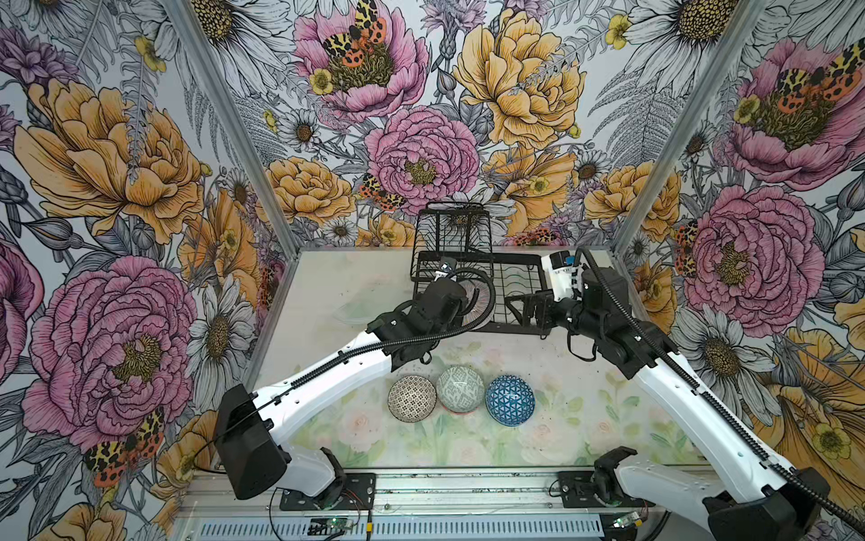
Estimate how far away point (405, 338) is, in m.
0.52
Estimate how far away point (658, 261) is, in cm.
107.0
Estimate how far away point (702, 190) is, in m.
0.89
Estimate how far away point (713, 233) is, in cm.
84.7
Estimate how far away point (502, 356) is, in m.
0.97
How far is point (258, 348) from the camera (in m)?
1.04
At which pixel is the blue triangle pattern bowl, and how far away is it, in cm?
(510, 401), 85.6 cm
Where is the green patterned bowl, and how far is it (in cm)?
(460, 389), 88.0 cm
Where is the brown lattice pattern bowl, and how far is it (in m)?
(412, 398), 0.879 m
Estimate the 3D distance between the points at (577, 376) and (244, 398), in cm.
80.3
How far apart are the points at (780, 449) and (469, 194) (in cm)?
95.3
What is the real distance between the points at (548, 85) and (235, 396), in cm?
93.5
